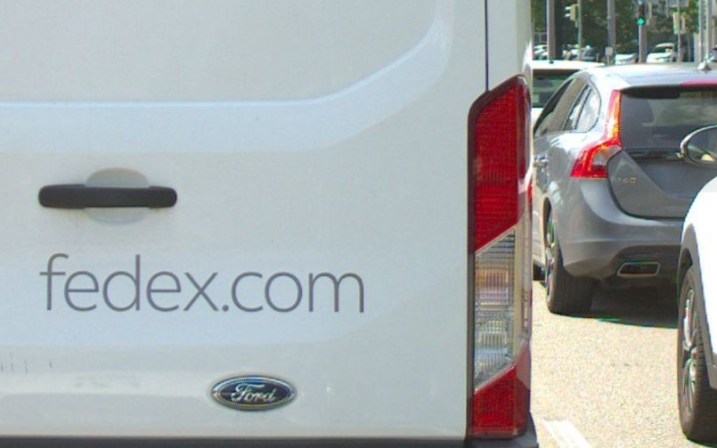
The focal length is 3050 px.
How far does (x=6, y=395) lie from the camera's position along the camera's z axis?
205 inches

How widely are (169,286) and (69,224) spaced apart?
201 mm

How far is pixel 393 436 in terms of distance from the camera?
17.2 ft

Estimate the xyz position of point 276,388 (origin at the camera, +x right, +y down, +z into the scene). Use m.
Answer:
(-0.14, 0.28, 5.20)

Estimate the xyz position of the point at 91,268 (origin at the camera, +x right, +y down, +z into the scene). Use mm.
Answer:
(-458, 76, 5233)

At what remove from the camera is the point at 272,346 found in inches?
207

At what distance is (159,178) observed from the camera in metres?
5.23

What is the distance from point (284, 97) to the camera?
5.25m

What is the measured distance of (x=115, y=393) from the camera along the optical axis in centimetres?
522

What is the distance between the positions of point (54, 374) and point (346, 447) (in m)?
0.51

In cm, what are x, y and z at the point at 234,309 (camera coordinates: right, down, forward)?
(-21, 15, 522)

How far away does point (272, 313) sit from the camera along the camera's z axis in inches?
206

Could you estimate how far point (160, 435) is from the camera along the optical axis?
522 cm

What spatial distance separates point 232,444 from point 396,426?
0.28m

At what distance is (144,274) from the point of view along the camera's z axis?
5.21m

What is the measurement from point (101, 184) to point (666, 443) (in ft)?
23.8
